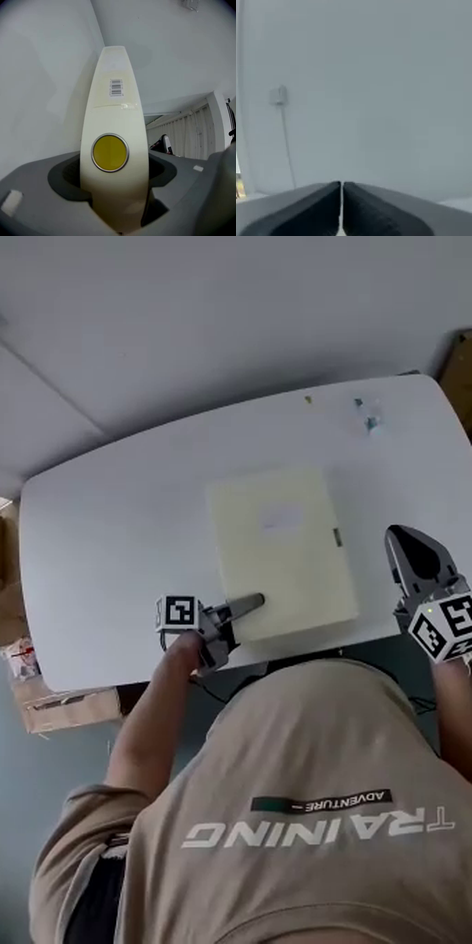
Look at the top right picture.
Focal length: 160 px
How much further away from here is the surface at x=298, y=121 than the surface at x=400, y=10?
=> roughly 13.8 centimeters
The surface at x=426, y=18 or the surface at x=237, y=129: which one is nearer the camera?
=> the surface at x=426, y=18
Range to the surface at x=337, y=167?
=> roughly 68.5 centimeters
is the surface at x=379, y=70 closer than 40 centimeters to the camera
=> no
What's the depth to the surface at x=337, y=37?
=> roughly 65.8 centimeters
Using depth, how far is the surface at x=337, y=37 from the surface at x=337, y=167?
=> roughly 56.3 centimeters
